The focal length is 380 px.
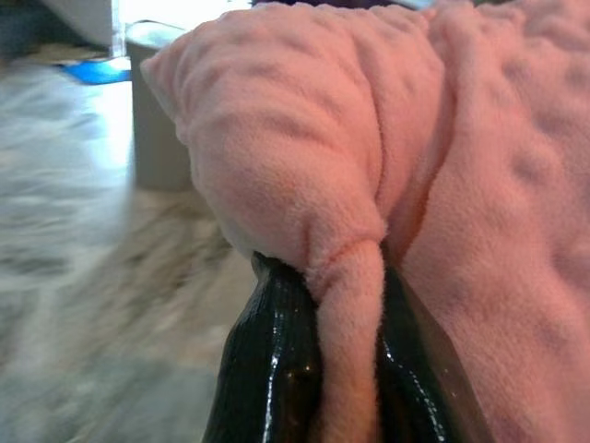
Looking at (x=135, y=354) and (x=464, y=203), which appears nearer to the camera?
(x=464, y=203)

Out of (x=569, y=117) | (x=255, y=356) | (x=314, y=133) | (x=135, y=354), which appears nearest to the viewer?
(x=255, y=356)

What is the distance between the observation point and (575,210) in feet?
0.293

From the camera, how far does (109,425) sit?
80.7cm

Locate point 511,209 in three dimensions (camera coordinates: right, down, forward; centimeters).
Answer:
(5.1, -0.4, 8.8)

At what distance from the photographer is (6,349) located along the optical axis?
85.9 cm

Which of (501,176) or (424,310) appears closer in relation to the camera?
(424,310)

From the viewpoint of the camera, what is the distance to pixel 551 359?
0.236ft

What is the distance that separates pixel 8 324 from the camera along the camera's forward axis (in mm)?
896

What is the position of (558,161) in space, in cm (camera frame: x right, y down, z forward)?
(6.8, -1.6, 9.7)

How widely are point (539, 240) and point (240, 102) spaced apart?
7.7 centimetres

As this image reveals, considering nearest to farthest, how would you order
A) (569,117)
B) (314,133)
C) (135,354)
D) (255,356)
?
(255,356) < (314,133) < (569,117) < (135,354)

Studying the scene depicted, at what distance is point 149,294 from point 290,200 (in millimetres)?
1083

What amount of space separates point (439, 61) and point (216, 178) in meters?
0.090

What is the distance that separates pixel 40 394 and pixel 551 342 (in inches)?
40.50

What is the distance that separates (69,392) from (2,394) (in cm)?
12.9

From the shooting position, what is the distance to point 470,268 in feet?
0.268

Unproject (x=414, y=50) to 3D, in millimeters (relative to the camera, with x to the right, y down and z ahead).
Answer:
(39, -58, 123)

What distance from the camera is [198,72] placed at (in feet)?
0.383

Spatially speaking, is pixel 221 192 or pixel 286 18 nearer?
pixel 221 192

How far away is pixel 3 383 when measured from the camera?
815 mm

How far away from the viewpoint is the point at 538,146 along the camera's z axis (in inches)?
3.90

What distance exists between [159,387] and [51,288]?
409 millimetres
